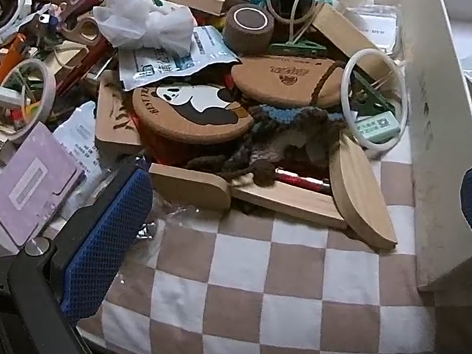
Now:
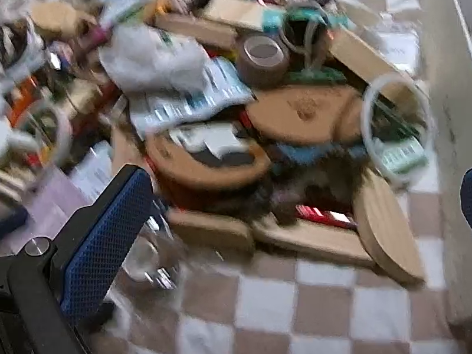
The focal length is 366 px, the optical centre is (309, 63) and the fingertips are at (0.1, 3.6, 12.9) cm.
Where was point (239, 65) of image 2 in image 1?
[226, 32]
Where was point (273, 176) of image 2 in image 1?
[254, 134]
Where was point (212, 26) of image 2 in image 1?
out of view
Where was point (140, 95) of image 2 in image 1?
[129, 53]
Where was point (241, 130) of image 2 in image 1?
[225, 90]
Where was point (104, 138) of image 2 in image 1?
[90, 96]
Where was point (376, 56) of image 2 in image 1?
[357, 33]
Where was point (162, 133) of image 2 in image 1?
[148, 88]
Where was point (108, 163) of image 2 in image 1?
[92, 120]
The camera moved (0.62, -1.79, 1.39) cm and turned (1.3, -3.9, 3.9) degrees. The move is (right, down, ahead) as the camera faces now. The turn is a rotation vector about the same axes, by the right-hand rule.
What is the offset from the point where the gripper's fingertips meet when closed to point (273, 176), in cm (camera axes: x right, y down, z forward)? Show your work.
In image 1: (254, 134)
Lens distortion: too large to triangulate
Depth by eye ≈ 23.8 cm
Right of the camera ≈ -2.4 cm
Down from the camera ≈ 7.6 cm
Offset = (right, down, depth) - fingertips = (-2.4, 7.6, 23.8) - (0.1, 3.6, 12.9) = (-2.5, 4.0, 10.9) cm
Between the fingers? no
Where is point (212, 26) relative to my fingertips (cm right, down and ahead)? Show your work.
In image 1: out of view, so can't triangulate
Depth by eye ≈ 33.5 cm
Right of the camera ≈ -9.1 cm
Down from the camera ≈ -3.4 cm
Offset = (right, down, depth) - fingertips = (-9.1, -3.4, 33.5) - (0.1, 3.6, 12.9) = (-9.2, -7.0, 20.6) cm
Between the fingers? no
